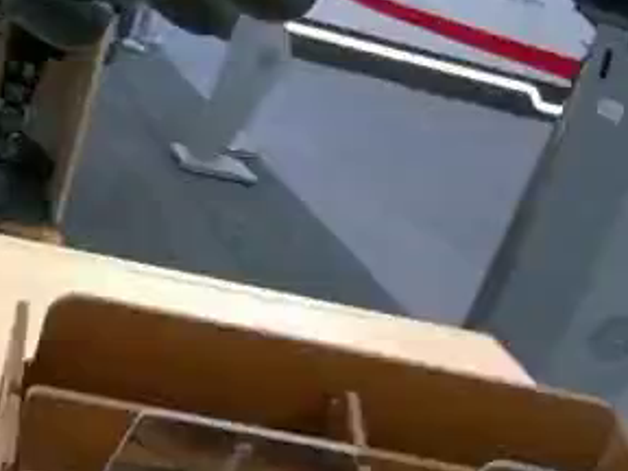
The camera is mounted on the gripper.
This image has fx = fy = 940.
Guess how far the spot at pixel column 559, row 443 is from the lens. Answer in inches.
12.6in
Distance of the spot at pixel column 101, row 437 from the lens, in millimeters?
241mm
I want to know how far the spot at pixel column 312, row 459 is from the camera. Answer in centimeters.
22.1cm
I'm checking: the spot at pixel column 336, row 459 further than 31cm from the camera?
No
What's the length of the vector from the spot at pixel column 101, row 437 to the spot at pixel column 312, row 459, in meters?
0.058m
